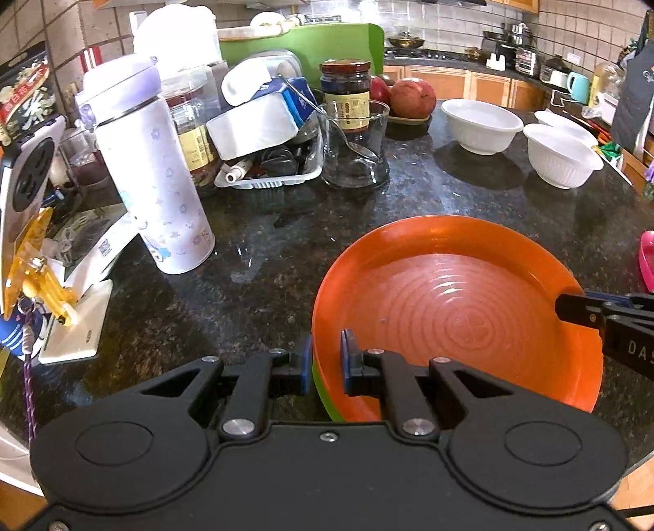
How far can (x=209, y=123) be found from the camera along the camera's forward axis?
12.08 inches

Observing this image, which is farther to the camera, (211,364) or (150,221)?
(150,221)

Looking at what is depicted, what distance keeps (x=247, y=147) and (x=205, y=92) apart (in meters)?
0.093

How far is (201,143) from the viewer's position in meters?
0.324

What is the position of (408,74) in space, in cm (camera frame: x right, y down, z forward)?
(64.5, -157.5, 210.6)

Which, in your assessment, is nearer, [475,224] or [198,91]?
[475,224]

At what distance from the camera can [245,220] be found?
308 millimetres

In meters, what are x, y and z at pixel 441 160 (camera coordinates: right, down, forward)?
(0.151, -0.142, 0.377)

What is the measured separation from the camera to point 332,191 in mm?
333

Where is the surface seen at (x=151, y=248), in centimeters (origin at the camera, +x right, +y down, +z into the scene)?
(-16.1, -1.5, 24.0)

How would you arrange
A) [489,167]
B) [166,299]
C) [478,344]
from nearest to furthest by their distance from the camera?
[478,344] < [166,299] < [489,167]

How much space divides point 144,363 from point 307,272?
0.153 metres

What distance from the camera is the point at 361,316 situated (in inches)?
7.20

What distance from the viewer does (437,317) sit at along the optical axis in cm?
18.0

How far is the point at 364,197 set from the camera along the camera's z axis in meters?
0.320

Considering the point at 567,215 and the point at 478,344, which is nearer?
the point at 478,344

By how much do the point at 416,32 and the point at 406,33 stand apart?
31.7cm

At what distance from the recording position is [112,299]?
24.3cm

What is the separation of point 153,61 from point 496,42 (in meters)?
3.178

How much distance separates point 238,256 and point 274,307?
7.4cm

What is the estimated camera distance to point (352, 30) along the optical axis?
0.475 m

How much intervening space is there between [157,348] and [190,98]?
27.1 centimetres

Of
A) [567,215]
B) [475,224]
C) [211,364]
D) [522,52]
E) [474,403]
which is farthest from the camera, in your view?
[522,52]
